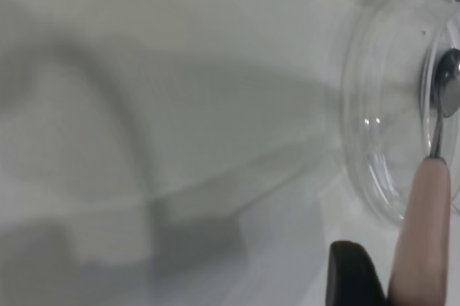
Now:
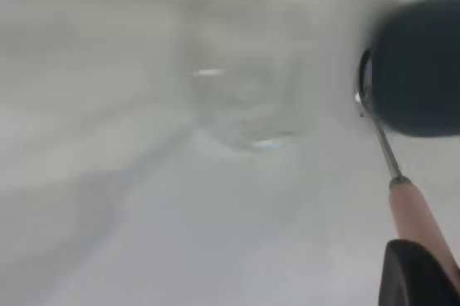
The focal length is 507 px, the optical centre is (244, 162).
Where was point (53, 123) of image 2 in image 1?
[199, 146]
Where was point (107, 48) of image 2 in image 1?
[270, 55]
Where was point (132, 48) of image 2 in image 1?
[296, 59]
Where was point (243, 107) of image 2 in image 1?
[398, 151]
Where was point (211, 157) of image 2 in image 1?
[359, 210]
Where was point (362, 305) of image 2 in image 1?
out of view
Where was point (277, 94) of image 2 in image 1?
[432, 140]
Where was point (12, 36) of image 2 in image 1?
[169, 21]
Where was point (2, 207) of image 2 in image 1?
[126, 255]
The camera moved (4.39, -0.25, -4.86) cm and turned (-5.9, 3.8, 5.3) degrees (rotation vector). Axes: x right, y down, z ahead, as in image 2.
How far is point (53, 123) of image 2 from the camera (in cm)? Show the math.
Match in image 1: (199, 146)
Lens distortion: small
Without the rotation = (199, 146) rotated by (5.9, -3.8, -5.3) degrees = (161, 99)
Shift in x = 161 - 53 = 108 px
Pixels from centre = 161 - 244 = -83 px
Depth = (focal length × move right - pixels from centre × move ahead) / shift = (507 × 4.39 - (-83) × (-4.86)) / 108 = (2225.73 - 403.38) / 108 = 1822.35 / 108 = 16.9 cm
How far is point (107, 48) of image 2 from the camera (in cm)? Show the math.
Match in image 1: (270, 55)
Lens distortion: small
Without the rotation = (270, 55) rotated by (5.9, -3.8, -5.3) degrees = (224, -1)
Shift in x = 224 - 107 = 117 px
Pixels from centre = 224 - 244 = -20 px
Depth = (focal length × move right - pixels from centre × move ahead) / shift = (507 × 4.39 - (-20) × (-4.86)) / 117 = (2225.73 - 97.2) / 117 = 2128.53 / 117 = 18.2 cm
